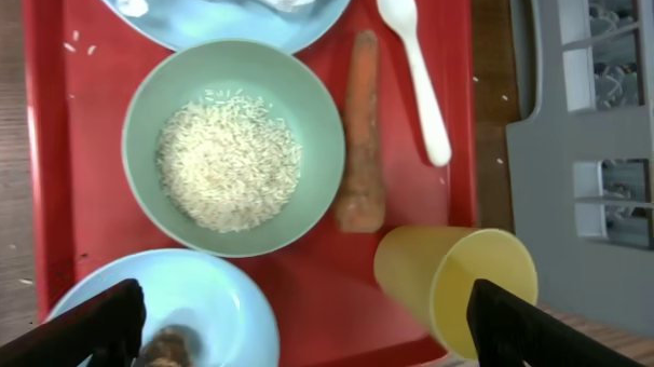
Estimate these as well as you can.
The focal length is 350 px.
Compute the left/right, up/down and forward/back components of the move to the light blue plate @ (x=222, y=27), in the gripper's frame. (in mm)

56 left / 57 up / 178 forward

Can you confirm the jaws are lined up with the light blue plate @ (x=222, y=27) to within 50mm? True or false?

false

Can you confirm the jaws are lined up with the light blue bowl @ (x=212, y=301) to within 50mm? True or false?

false

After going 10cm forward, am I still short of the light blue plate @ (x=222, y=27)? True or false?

true

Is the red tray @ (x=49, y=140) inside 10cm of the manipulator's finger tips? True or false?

false

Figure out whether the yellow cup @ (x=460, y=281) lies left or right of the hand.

right

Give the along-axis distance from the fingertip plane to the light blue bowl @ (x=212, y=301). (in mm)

95

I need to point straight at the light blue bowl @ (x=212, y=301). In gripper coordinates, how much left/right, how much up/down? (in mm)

62 left / 101 down

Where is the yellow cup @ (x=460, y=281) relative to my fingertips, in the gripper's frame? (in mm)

97 right / 86 down / 98 forward

